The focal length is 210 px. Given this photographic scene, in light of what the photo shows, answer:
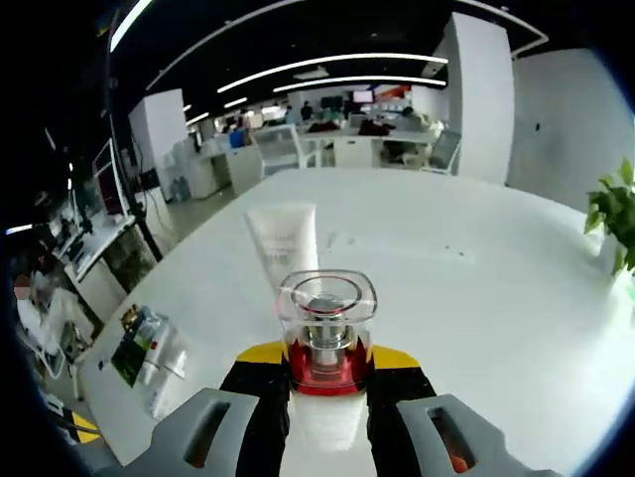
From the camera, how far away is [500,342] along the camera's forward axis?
203 mm

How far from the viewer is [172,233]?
1.558 metres

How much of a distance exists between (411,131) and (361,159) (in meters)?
1.342

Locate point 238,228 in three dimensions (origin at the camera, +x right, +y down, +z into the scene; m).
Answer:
(-0.246, -0.056, 0.526)

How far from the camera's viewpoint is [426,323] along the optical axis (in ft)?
0.845

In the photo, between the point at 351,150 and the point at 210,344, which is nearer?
the point at 210,344

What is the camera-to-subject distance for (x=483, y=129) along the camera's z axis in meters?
1.668

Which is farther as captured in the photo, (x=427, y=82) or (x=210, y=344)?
(x=427, y=82)

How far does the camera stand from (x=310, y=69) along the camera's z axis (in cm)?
335.1

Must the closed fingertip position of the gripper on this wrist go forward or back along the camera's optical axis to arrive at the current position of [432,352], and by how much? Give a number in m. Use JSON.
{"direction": "forward", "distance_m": 0.093}

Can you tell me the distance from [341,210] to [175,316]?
0.461 m

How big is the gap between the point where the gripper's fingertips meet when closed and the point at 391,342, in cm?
14.7

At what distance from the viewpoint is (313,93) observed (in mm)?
3817

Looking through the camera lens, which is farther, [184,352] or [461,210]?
[461,210]

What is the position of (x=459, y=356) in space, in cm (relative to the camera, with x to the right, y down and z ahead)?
(16.6, 13.7, 20.7)

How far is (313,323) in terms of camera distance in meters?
0.077

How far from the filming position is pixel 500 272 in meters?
0.307

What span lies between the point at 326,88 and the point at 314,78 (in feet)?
1.355

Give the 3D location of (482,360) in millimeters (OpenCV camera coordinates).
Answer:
(198, 145, 192)

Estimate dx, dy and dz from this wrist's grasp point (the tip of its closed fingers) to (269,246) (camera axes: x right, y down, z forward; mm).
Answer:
(-60, -57, 36)

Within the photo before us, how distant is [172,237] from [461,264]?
2.117 metres

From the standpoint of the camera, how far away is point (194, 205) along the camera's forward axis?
2835 millimetres

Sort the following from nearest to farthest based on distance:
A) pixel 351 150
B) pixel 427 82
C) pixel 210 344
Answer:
pixel 210 344 < pixel 351 150 < pixel 427 82

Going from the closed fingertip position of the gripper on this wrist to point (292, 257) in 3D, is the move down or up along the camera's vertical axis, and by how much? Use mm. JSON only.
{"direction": "up", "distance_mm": 48}

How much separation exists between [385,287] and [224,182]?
3661mm

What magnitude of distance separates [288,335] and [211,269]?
0.382 meters

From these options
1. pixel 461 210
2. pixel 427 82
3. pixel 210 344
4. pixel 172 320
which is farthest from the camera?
pixel 427 82
